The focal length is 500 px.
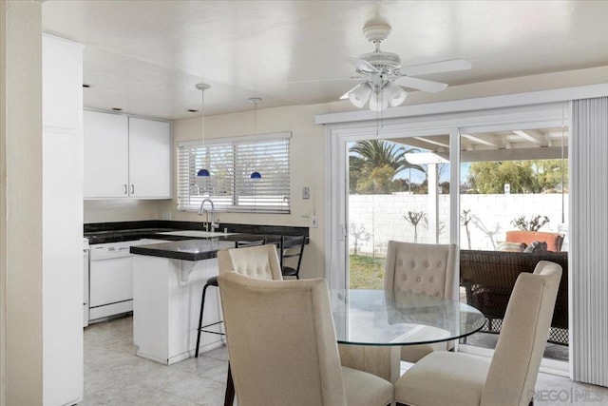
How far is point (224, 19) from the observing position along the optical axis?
8.47ft

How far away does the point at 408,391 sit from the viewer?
7.71ft

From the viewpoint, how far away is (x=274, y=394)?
6.54ft

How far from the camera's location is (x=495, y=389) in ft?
6.89

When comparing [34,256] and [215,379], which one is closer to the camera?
[34,256]

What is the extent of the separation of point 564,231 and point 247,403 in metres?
2.84

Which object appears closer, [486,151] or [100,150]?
[486,151]

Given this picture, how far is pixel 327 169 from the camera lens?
194 inches

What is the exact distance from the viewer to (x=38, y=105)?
194cm

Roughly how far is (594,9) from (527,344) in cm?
168

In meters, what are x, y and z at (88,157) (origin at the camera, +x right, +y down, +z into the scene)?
(-2.30, -0.49, 5.31)

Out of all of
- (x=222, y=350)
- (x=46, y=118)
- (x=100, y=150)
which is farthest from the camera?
(x=100, y=150)

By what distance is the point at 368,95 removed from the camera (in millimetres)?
2721

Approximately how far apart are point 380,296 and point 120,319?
10.9 ft

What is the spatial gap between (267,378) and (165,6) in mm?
1781

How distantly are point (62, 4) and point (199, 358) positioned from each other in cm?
278

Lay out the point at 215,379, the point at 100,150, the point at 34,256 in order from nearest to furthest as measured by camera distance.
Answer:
the point at 34,256, the point at 215,379, the point at 100,150

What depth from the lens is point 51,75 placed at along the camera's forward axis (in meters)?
2.88

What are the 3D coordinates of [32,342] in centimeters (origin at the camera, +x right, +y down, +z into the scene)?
(-105, 54, 193)

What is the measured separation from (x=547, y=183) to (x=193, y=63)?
2.78 meters

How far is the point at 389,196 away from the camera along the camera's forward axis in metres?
4.62

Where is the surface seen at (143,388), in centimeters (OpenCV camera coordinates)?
(-110, 127, 342)

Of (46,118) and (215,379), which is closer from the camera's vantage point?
(46,118)
